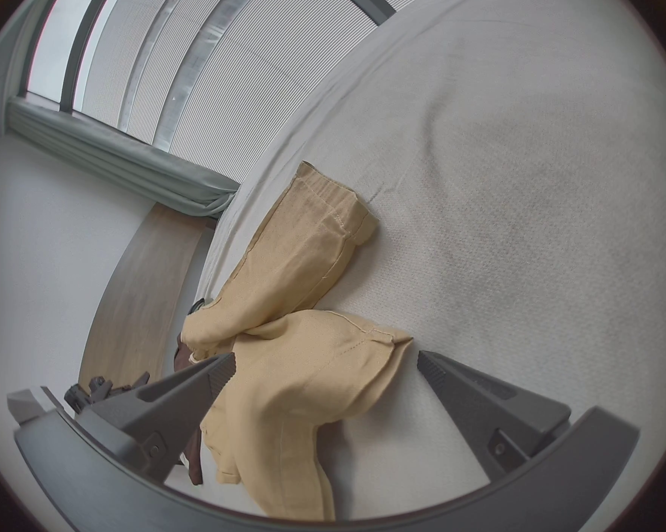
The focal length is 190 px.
closest to lens, the surface at [293, 212] or the surface at [174, 136]: The surface at [293, 212].
the surface at [296, 256] range from camera: 13.7 cm.
the surface at [236, 242] depth (from camera): 49.3 cm.
the surface at [414, 176] / the surface at [174, 136] distance: 140.1 cm.
measured depth of the surface at [414, 176]: 12.2 cm.
